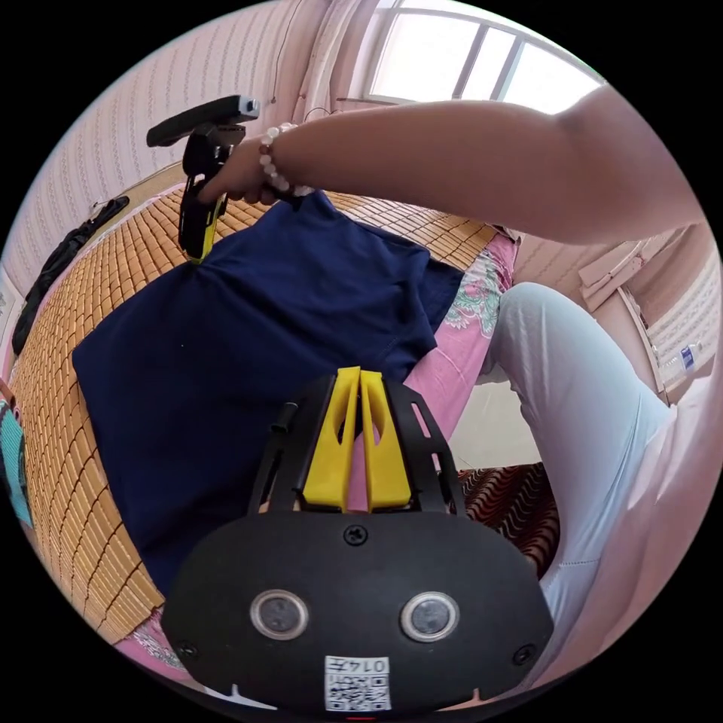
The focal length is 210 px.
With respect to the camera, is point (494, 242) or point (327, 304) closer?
point (327, 304)

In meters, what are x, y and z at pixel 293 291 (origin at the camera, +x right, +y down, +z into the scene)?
(-0.074, -0.082, 0.208)

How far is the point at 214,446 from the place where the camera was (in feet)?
0.430

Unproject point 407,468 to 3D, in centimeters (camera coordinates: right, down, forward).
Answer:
(1.6, 3.6, 7.0)

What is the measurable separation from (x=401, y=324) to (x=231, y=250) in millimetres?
245

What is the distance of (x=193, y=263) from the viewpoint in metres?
0.193

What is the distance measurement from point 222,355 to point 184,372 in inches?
1.59

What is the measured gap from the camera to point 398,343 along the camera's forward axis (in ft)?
0.671

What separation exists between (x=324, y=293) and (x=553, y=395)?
303 millimetres

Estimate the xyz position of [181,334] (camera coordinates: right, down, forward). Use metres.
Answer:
(-0.178, -0.034, 0.161)

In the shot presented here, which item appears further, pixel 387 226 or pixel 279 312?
pixel 387 226

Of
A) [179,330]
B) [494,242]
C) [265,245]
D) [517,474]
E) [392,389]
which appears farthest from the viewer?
[494,242]

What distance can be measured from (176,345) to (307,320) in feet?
0.439

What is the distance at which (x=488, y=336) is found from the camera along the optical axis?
10.87 inches

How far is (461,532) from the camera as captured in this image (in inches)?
1.75

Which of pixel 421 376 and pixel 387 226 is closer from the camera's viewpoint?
pixel 421 376

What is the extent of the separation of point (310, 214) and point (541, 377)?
0.408m

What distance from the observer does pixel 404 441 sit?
0.078m

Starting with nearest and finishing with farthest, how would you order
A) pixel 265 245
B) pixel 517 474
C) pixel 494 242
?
pixel 265 245
pixel 517 474
pixel 494 242

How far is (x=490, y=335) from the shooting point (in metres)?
0.285

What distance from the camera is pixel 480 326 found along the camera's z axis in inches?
10.45

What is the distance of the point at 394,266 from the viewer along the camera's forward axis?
9.89 inches

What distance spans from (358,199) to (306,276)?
0.287 meters
